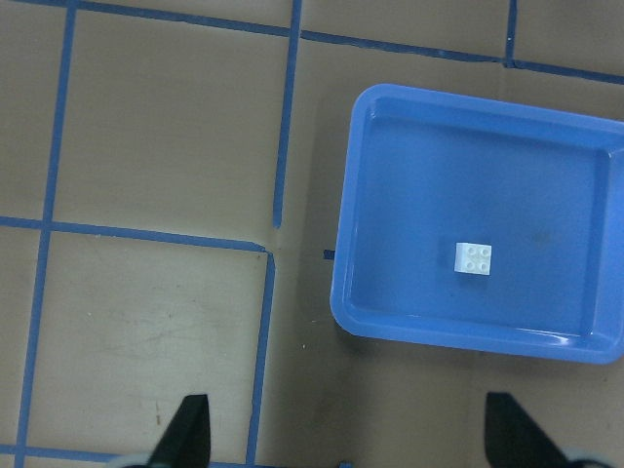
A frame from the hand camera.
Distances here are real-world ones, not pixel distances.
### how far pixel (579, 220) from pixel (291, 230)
33.2 centimeters

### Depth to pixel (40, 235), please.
48.0 centimeters

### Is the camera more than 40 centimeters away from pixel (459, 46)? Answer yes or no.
yes

